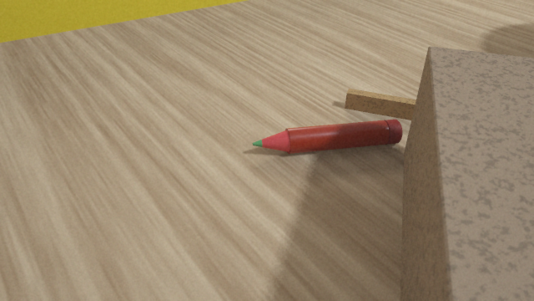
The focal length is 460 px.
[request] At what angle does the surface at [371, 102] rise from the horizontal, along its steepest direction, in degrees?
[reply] 89
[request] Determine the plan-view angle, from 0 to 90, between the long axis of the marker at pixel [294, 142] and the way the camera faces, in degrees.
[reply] 77
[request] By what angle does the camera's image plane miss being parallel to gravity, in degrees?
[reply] 34
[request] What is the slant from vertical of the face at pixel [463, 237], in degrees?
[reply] 90
